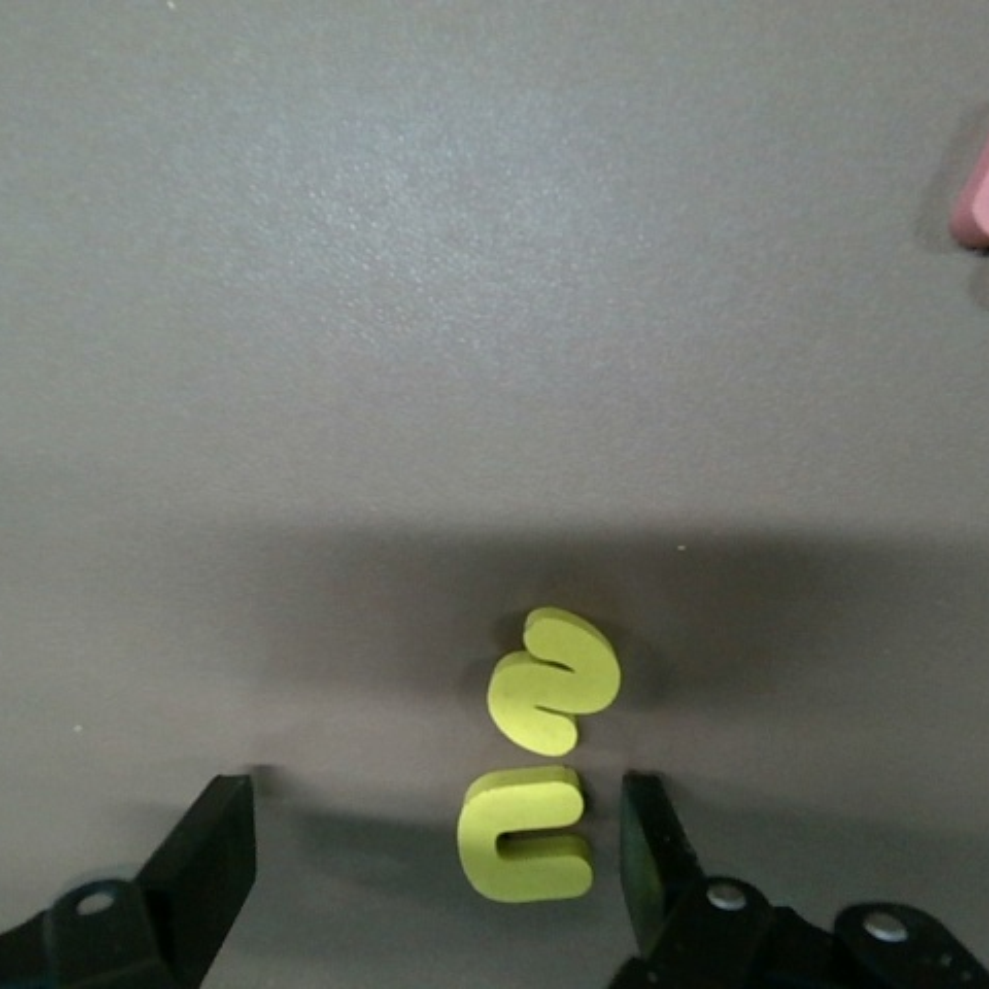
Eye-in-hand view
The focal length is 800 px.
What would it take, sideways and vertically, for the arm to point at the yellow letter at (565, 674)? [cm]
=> 2.5 right, 3.3 up
